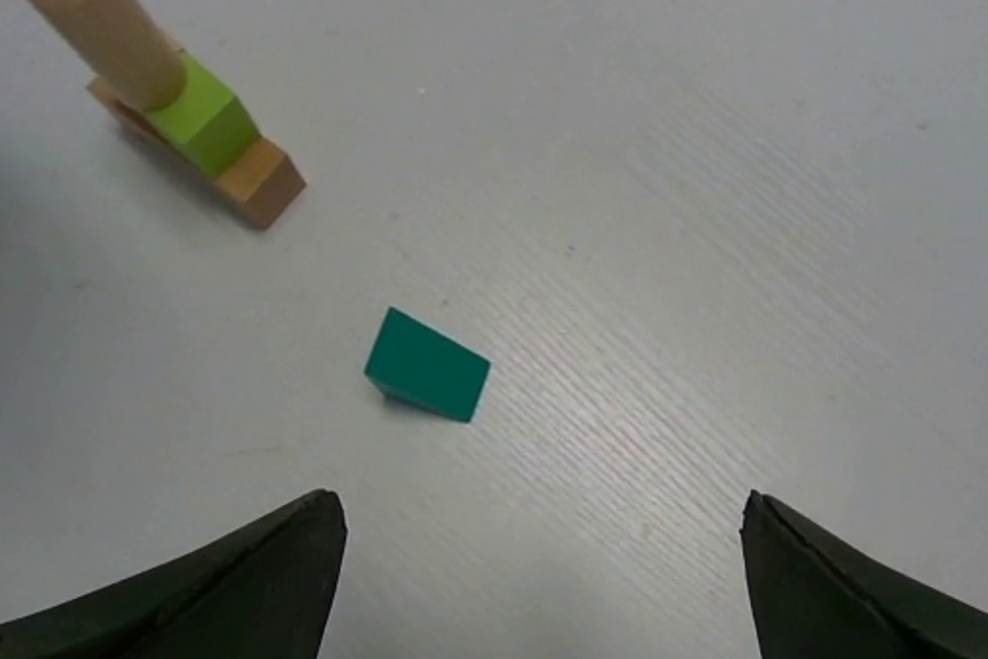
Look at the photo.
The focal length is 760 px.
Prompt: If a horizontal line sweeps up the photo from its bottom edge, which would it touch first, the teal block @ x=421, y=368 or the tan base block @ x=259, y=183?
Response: The teal block

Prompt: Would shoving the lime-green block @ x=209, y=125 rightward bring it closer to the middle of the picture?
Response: Yes

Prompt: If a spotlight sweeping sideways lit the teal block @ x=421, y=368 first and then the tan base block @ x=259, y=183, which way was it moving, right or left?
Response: Left

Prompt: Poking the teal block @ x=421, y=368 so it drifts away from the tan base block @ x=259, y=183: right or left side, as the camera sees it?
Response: Left

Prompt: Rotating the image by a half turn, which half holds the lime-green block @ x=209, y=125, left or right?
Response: Right

